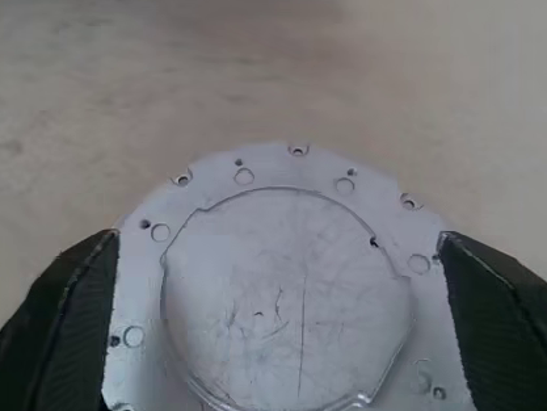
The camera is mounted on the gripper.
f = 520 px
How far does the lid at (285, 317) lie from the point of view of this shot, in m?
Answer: 0.111 m
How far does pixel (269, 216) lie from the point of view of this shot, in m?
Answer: 0.120 m
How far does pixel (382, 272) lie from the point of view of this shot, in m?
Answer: 0.114 m
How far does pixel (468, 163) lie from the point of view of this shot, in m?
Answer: 0.189 m
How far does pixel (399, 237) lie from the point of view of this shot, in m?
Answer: 0.118 m
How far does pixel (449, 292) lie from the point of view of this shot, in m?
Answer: 0.107 m
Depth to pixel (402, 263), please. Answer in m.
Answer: 0.115 m
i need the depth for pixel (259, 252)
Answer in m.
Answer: 0.116 m
